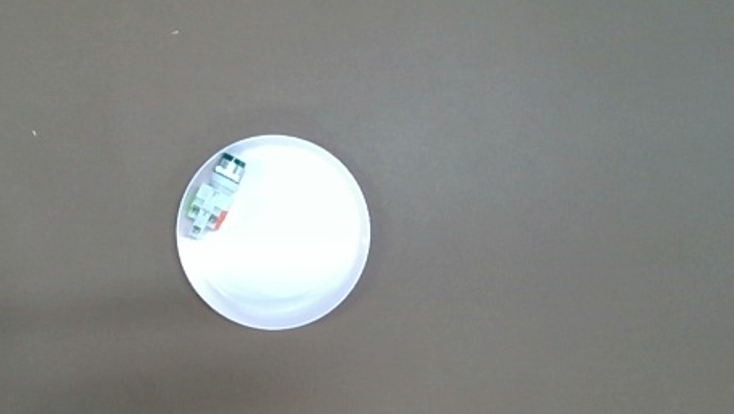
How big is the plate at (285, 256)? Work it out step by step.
Physical span ≈ 18.4 cm
Edge pixels: (272, 136), (272, 329)
Span in pixels = 329 − 136 = 193 px
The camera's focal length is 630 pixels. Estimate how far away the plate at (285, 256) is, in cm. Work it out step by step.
Distance = focal length × physical span ÷ span in pixels = 630 × 18.4 ÷ 193 = 60.1 cm
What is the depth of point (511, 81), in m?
0.586
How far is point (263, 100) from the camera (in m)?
0.594
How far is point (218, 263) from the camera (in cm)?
60.8
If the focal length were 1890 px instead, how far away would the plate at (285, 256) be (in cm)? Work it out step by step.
Distance = focal length × physical span ÷ span in pixels = 1890 × 18.4 ÷ 193 = 180.2 cm
